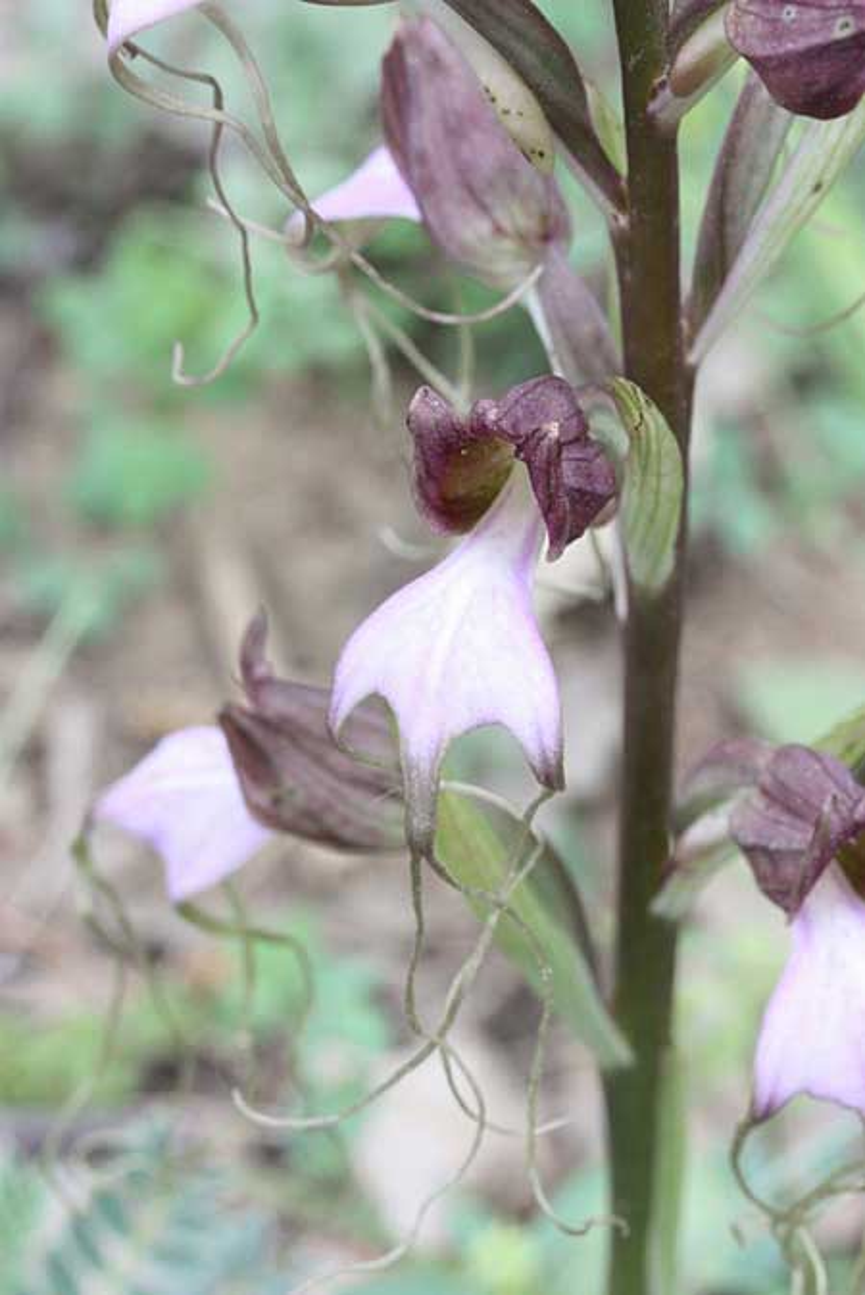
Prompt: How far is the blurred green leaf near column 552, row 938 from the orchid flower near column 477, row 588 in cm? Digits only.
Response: 4.1

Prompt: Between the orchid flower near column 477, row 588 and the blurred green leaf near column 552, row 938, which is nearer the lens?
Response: orchid flower

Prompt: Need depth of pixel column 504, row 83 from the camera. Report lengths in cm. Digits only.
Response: 20.1

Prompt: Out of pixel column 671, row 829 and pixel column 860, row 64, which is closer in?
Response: pixel column 860, row 64

